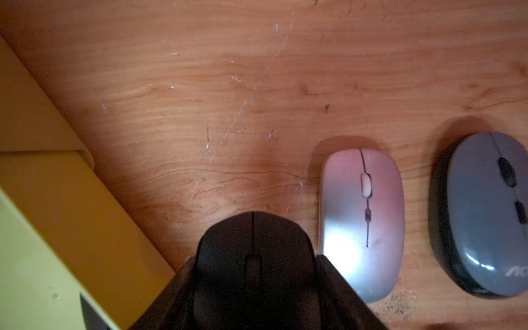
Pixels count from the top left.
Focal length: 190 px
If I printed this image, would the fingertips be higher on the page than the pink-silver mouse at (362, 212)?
Nope.
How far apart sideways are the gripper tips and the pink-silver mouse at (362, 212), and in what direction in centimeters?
6.9 centimetres to the right.
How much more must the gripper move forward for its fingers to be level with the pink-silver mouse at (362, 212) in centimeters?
About 3.5 centimetres.
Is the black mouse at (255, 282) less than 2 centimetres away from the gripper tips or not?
Nope.
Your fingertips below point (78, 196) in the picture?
Yep.
